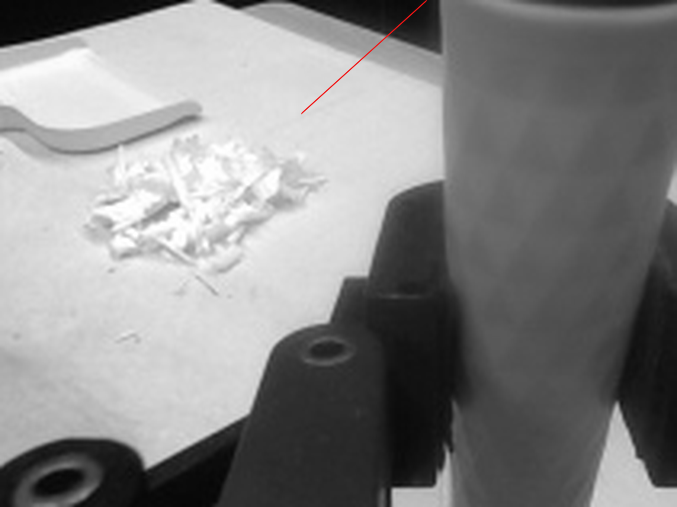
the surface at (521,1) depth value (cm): 5.8
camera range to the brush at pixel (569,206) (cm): 6.8
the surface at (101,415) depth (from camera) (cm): 31.9
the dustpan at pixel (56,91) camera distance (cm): 57.9
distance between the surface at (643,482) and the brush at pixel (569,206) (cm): 24.9
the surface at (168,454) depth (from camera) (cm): 30.0
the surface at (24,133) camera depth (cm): 52.5
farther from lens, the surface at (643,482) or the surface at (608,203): surface at (643,482)
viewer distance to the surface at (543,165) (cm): 6.6
